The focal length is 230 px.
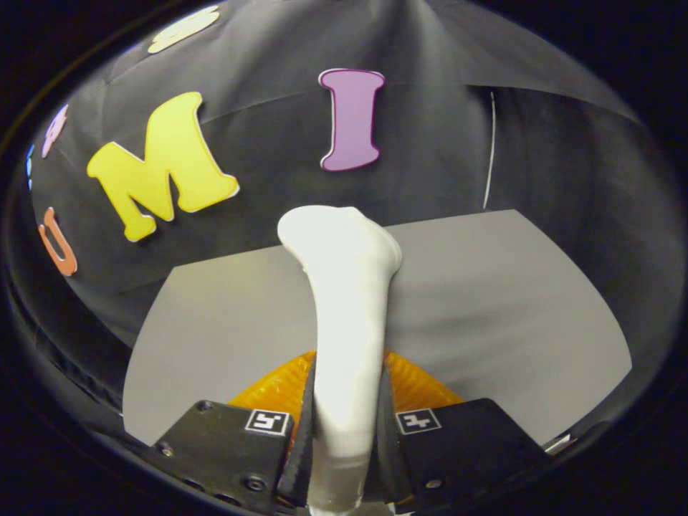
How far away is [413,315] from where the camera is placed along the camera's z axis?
166 mm

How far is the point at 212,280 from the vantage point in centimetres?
23.7

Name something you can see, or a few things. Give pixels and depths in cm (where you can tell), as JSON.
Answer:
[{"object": "pale grey counter", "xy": [514, 308], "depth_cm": 14.8}, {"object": "white garment steamer", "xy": [346, 308]}, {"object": "dark booth wall", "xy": [436, 143], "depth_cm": 46.0}]

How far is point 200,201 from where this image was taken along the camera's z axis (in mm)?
434

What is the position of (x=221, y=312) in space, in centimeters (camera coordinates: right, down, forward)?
(-11.9, 5.9, 19.5)

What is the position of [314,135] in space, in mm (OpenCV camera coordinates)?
(-63, -299, 422)

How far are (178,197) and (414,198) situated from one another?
59.5 centimetres

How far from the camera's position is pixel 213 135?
34.4cm

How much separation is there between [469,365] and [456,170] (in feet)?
1.81

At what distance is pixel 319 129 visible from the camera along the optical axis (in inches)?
16.34

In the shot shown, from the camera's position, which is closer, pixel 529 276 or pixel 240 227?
pixel 529 276

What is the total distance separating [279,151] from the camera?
1.395ft

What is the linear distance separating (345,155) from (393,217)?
0.24 m

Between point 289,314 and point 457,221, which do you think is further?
point 457,221

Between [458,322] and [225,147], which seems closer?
[458,322]

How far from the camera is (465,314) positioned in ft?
0.52

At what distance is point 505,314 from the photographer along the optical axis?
14.7 centimetres

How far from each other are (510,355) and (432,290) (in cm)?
9.3
